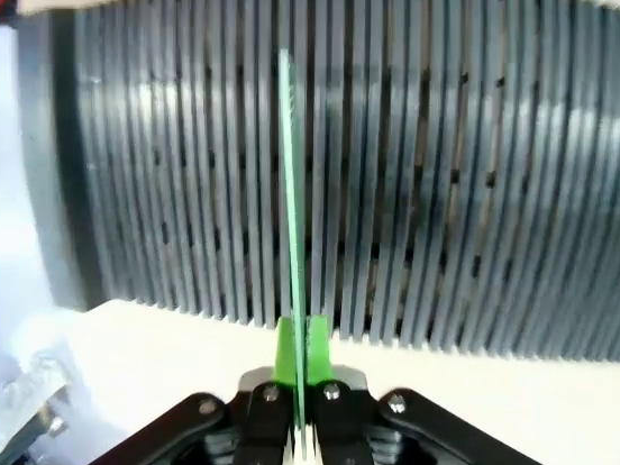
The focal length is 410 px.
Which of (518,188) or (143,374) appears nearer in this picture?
(518,188)

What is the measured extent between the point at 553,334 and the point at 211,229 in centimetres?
18.1

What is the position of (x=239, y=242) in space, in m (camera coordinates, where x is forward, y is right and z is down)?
(0.195, -0.034, 0.005)

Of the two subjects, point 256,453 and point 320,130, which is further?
point 320,130

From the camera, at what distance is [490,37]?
13.8cm

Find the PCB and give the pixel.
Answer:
(294,225)

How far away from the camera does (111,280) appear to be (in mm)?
224

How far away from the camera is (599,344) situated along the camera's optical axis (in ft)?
0.567

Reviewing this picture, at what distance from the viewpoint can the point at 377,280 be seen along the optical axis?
0.187 m

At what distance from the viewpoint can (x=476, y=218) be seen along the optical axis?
166mm

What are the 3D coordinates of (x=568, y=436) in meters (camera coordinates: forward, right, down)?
(0.213, 0.178, 0.140)

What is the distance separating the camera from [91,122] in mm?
188

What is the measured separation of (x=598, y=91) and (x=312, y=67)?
12.5cm

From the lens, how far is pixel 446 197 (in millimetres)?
166

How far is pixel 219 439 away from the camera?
0.093 meters

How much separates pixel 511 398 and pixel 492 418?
2.0 cm

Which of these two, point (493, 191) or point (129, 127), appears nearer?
point (493, 191)

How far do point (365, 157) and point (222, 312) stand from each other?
0.114 meters
